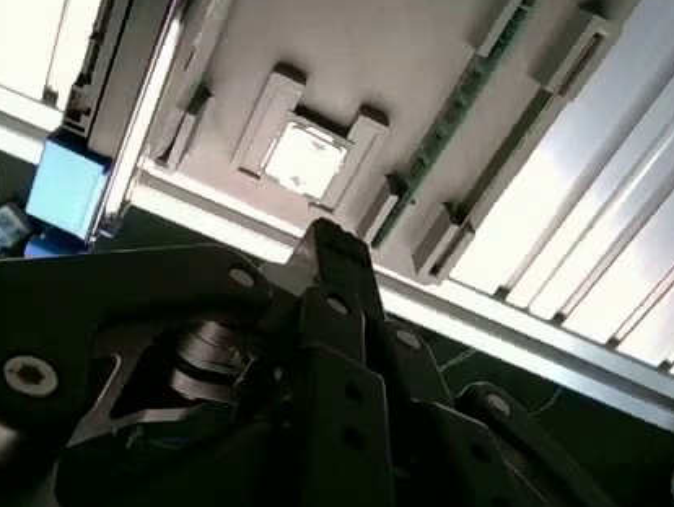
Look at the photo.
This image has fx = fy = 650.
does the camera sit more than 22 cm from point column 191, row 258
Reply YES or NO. NO
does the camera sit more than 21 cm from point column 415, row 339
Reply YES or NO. NO
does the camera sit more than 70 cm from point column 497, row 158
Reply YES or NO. NO
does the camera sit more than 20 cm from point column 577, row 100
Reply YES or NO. YES
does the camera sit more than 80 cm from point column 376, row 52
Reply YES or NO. NO
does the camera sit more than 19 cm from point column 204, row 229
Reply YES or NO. YES
